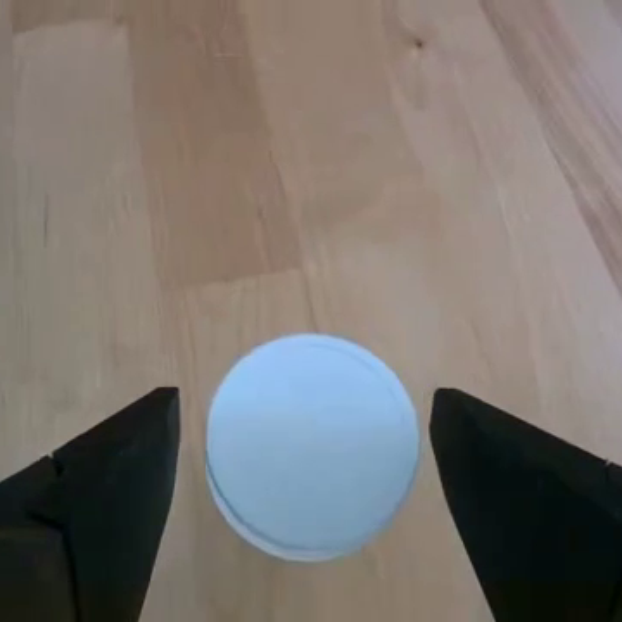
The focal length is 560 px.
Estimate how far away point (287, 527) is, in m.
0.09
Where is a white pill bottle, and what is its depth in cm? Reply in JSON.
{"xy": [311, 456], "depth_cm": 9.3}
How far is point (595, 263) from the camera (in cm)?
17.8
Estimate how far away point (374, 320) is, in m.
0.17
